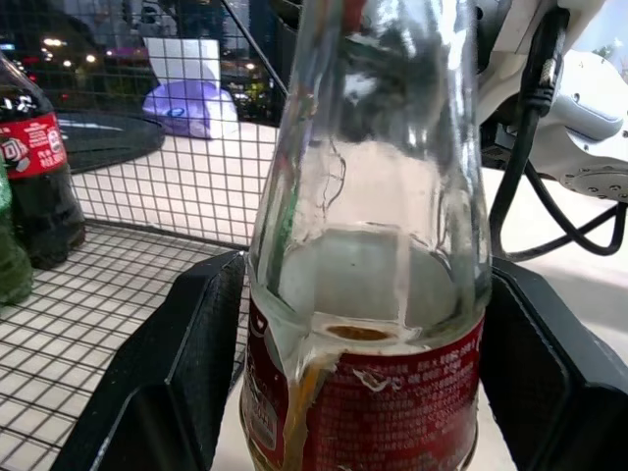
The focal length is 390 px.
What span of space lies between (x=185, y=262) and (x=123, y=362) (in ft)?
0.781

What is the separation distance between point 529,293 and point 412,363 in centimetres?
2.7

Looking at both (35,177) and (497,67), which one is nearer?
(497,67)

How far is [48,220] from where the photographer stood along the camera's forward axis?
10.47 inches

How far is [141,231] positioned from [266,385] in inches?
11.76

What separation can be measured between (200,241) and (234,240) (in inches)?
1.08

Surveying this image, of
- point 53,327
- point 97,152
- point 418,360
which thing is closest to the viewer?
point 418,360

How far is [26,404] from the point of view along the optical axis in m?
0.171

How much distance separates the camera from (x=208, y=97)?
636 mm

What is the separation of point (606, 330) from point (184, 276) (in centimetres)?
28.3

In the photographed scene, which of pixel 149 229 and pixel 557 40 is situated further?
pixel 149 229

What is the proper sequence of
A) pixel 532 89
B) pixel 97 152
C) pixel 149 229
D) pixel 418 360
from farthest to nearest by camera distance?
1. pixel 97 152
2. pixel 149 229
3. pixel 532 89
4. pixel 418 360

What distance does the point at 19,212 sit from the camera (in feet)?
0.818

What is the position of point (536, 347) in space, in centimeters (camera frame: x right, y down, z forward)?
(3.7, 1.8, 6.4)

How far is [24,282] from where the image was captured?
9.17 inches

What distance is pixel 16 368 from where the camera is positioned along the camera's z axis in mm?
190

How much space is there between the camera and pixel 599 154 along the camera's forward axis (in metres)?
0.194

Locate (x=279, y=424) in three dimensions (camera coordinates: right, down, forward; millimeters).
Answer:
(-6, 34, 70)

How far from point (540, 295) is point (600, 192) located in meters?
0.194

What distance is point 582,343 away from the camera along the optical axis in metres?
0.061

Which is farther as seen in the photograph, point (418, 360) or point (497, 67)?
point (497, 67)

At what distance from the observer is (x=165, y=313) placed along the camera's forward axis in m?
0.069

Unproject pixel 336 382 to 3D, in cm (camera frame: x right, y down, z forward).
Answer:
(0.4, 2.4, 6.3)
